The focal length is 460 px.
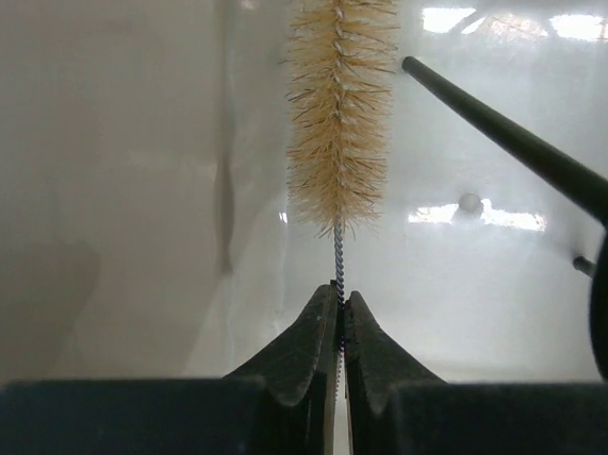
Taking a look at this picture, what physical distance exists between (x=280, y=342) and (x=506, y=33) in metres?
0.14

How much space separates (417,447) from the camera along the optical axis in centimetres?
3.0

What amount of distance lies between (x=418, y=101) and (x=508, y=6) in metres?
0.04

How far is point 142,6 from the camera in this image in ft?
0.57

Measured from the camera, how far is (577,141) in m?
0.17

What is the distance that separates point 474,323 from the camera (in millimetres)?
210

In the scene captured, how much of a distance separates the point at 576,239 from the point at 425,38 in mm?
105

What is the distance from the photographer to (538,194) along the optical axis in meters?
0.18

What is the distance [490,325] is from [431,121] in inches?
4.00

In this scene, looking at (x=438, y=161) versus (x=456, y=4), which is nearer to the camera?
(x=456, y=4)

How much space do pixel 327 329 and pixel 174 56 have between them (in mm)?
128

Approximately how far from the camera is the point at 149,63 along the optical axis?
0.597 feet

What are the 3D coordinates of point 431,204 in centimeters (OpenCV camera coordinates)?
(5.4, -1.0, 18.9)

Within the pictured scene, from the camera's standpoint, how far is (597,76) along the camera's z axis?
0.16m

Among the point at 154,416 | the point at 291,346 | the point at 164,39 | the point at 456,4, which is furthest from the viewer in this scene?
the point at 164,39

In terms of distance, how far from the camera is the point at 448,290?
20.5 cm

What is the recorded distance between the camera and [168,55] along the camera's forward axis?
0.18 metres

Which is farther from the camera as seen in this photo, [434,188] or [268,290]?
[268,290]

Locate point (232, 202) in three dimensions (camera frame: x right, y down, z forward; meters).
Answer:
(-0.030, -0.011, 0.201)

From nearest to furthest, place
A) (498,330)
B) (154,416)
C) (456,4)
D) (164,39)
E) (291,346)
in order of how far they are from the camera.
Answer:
(154,416), (291,346), (456,4), (164,39), (498,330)

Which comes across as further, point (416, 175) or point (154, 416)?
point (416, 175)

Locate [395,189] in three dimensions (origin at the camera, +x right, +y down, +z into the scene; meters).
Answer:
(0.038, -0.016, 0.188)

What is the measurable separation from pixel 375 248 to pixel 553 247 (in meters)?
0.08
